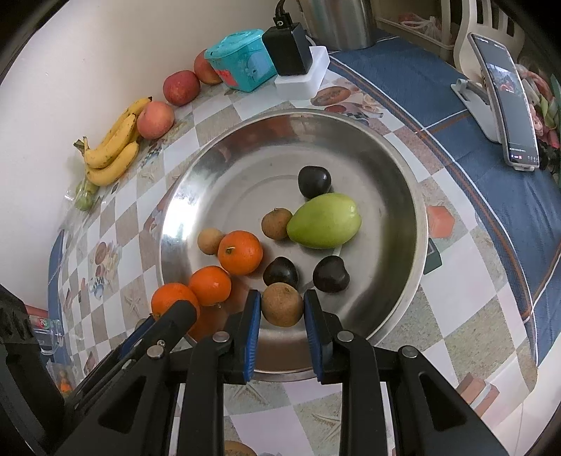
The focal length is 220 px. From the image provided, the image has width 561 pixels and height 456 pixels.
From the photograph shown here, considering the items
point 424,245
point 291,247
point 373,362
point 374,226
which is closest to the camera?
point 373,362

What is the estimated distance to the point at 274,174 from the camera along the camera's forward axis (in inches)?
8.19

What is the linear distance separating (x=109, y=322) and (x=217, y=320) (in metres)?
0.228

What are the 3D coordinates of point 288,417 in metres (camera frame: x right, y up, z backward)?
(0.008, -0.151, -0.138)

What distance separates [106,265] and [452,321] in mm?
454

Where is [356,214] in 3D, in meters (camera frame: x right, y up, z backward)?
(0.053, 0.019, -0.142)

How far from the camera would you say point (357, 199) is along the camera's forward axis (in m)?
0.172

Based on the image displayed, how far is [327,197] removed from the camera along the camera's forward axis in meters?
0.146

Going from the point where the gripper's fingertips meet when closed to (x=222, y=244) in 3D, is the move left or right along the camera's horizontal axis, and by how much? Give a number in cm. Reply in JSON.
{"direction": "left", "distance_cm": 4.7}

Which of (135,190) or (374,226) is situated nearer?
(374,226)

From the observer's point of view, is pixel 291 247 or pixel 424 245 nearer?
pixel 424 245

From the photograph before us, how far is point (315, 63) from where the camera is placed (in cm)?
20.7

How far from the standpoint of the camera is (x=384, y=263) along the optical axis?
148 mm

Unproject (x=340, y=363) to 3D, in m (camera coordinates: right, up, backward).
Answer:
(0.023, -0.046, -0.069)

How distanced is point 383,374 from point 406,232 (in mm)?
103

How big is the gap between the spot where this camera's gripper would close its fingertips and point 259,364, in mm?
55

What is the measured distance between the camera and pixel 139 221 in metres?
0.265

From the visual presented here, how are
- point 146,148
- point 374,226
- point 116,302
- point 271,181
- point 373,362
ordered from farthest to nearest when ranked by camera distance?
point 146,148
point 116,302
point 271,181
point 374,226
point 373,362

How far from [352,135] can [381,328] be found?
0.154 metres

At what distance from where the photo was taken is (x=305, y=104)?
0.227 metres

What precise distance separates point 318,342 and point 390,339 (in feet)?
0.313

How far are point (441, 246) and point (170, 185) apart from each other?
0.314 m

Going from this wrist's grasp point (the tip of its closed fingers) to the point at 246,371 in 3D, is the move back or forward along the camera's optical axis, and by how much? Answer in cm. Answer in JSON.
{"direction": "back", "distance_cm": 6.1}

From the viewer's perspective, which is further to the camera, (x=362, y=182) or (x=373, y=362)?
(x=362, y=182)

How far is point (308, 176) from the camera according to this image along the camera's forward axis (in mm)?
171

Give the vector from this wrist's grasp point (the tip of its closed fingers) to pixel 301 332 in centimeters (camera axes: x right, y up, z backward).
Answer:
(1.6, -3.5, -2.8)

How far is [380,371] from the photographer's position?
2.56 inches
